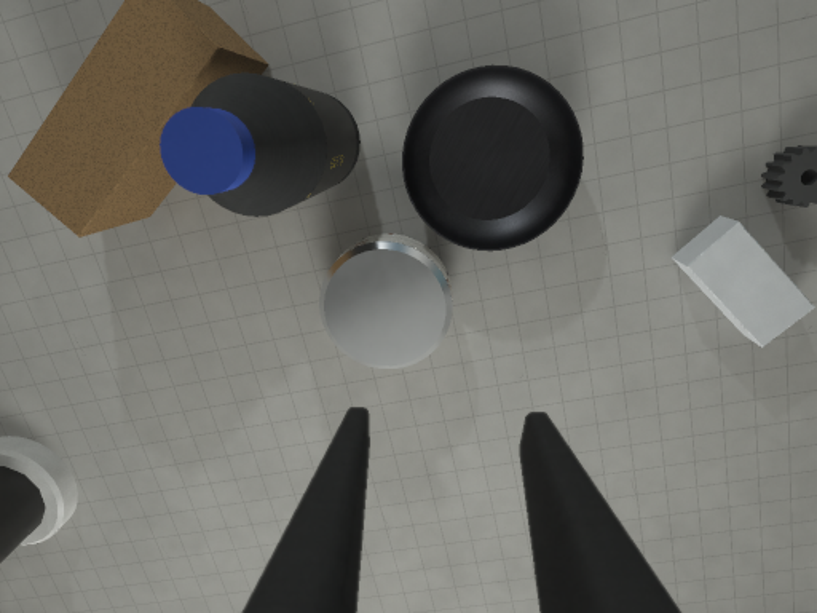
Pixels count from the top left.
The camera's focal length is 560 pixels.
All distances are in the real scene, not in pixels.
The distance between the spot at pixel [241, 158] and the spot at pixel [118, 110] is 0.132 m.
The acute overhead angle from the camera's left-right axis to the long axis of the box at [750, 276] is 44°.
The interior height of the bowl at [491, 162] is 0.023 m.
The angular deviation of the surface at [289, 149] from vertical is 28°.
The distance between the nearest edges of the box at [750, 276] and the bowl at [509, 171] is 0.082 m.
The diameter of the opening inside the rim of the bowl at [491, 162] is 0.102 m.
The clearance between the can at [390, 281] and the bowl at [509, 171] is 0.015 m.
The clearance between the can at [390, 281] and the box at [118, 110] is 0.111 m.
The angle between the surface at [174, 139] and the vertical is 90°.
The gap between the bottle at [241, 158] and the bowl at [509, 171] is 0.029 m.
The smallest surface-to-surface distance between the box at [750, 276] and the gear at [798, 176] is 0.027 m.
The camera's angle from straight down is 18°.
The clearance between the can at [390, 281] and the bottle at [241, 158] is 0.038 m.
